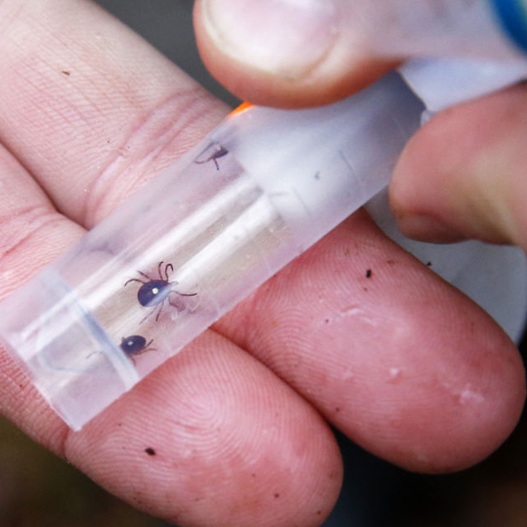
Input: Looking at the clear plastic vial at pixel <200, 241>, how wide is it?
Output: It's about 12 mm across.
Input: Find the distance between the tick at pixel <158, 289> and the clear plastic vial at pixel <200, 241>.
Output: Around 5 mm, point to point.
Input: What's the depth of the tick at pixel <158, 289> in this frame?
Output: 79 mm from the camera.
